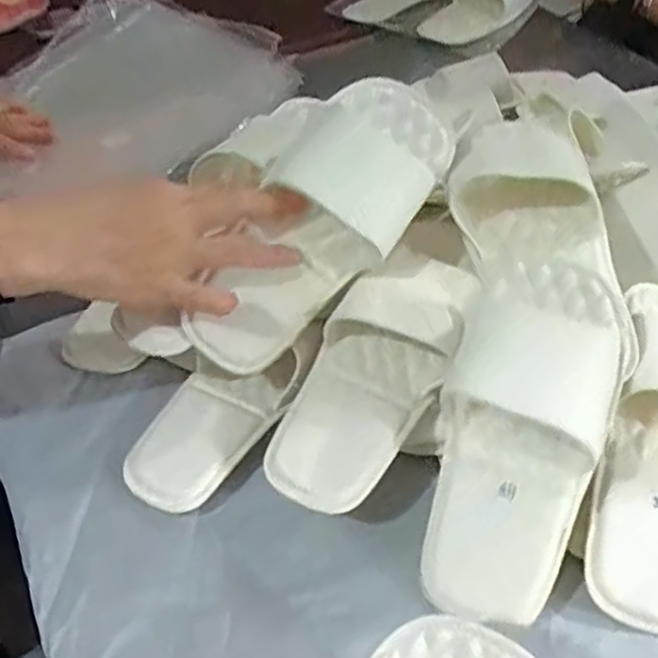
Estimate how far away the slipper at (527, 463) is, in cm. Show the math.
Edge pixels: (575, 263), (457, 615)
Physical size across the view ≈ 24.3 cm
Size in the image = √((575 - 457)² + (615 - 263)²) = 371 px
Focal length ≈ 700 px
Depth = focal length × physical size / size in the image = 700 × 24.3 / 371 = 45.8 cm
